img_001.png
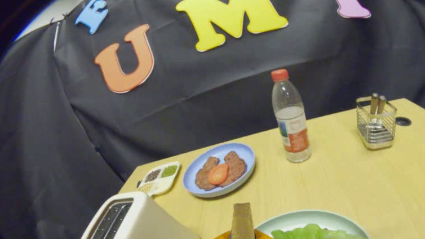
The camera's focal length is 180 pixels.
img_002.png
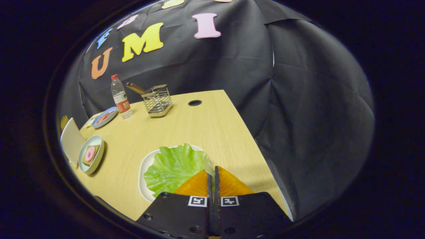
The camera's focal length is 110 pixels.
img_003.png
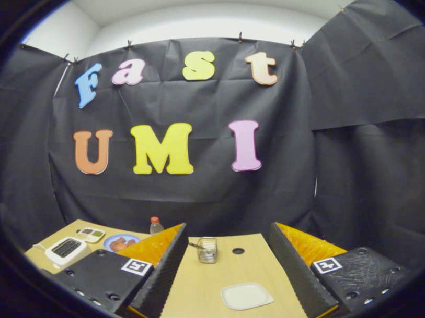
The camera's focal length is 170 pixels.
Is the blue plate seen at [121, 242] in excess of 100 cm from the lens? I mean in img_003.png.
No
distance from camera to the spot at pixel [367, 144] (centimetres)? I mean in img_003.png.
48 cm
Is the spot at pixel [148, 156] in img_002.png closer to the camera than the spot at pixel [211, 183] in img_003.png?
Yes
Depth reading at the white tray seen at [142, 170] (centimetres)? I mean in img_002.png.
15 cm
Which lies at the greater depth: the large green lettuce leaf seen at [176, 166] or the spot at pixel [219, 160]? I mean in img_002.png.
The spot at pixel [219, 160]
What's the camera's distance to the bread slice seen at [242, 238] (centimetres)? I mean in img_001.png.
10 cm
